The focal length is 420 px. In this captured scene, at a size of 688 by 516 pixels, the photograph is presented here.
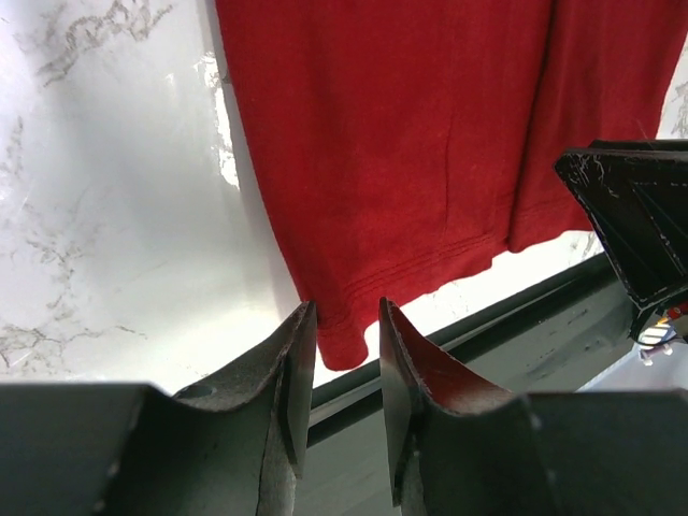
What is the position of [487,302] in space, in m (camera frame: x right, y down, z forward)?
(0.083, 0.026, 0.255)

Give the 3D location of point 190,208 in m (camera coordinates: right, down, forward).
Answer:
(-0.051, -0.016, 0.134)

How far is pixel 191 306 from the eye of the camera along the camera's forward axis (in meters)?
0.148

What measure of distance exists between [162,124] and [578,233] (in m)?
0.267

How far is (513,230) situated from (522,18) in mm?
100

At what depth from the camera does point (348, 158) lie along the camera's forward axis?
15.3 centimetres

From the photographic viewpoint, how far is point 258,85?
0.127 metres

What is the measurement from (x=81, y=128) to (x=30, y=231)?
0.031 metres

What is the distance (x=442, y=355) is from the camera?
0.324 ft

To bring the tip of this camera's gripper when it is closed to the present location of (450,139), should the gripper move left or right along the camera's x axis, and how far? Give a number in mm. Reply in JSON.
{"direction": "right", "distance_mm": 44}

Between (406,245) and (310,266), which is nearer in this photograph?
(310,266)

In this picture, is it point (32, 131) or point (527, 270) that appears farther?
point (527, 270)

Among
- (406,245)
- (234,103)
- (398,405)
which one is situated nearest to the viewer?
(398,405)

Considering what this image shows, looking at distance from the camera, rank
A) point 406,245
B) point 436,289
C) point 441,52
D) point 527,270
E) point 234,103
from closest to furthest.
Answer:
point 234,103
point 441,52
point 406,245
point 436,289
point 527,270

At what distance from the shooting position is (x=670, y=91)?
0.276 m

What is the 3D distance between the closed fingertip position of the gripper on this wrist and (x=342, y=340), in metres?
0.032

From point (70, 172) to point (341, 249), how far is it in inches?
3.63

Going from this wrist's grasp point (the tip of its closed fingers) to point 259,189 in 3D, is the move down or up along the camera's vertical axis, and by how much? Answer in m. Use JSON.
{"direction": "up", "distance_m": 0.042}

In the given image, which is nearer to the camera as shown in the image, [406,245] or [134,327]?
[134,327]

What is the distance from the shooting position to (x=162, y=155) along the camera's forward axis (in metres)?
0.123

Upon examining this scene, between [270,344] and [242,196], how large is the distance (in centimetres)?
5.9

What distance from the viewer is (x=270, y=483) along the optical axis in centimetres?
7.3

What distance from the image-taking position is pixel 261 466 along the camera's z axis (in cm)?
6.5

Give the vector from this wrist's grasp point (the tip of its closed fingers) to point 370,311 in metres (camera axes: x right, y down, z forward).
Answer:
(0.011, 0.004, 0.038)

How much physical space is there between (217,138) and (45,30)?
0.154 ft

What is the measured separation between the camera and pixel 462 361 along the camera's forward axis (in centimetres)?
26.6

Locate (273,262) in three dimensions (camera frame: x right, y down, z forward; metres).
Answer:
(-0.029, 0.001, 0.159)
